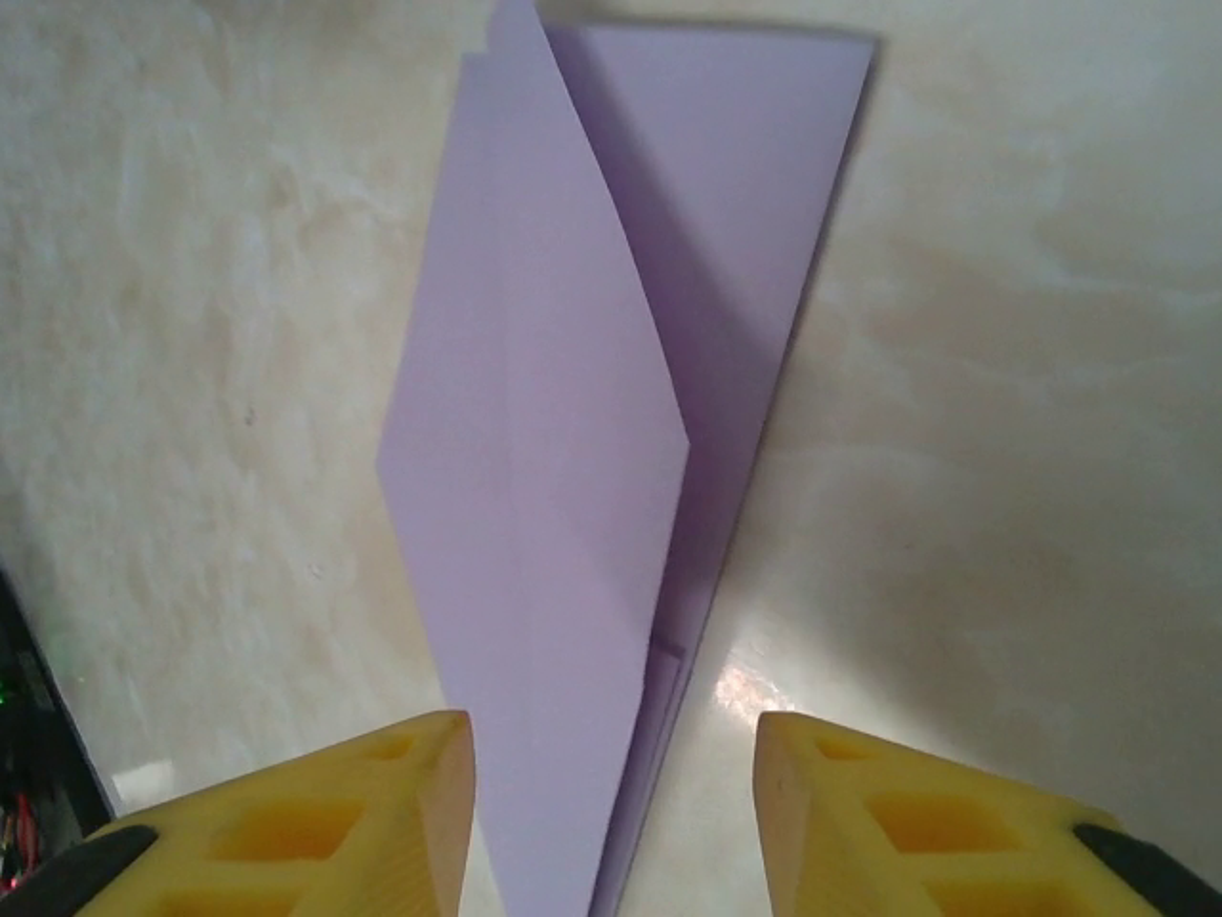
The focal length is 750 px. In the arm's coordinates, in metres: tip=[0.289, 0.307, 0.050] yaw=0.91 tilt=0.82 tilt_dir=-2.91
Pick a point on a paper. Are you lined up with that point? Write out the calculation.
Paper: at (634, 186)
Where the gripper would land, going straight down: (765, 687)
Offset right in the picture: about -0.024 m
Offset up in the picture: about 0.088 m
Picture right, in the arm's axes = (cos(yaw), sin(yaw)) = (cos(0.91), sin(0.91)) = (0.614, 0.790)
Picture up, in the arm's axes = (-sin(yaw), cos(yaw)) = (-0.790, 0.614)
Move = offset right * picture right + offset up * picture up = -0.024 * (0.614, 0.790) + 0.088 * (-0.790, 0.614) = (-0.084, 0.035) m
Target = tip + move = (0.289, 0.307) + (-0.084, 0.035) = (0.205, 0.342) m
Length of the move = sqrt((-0.084)^2 + 0.035^2) = 0.091 m
Lined up (within 0.02 m)? 0.091 >= 0.02, so no
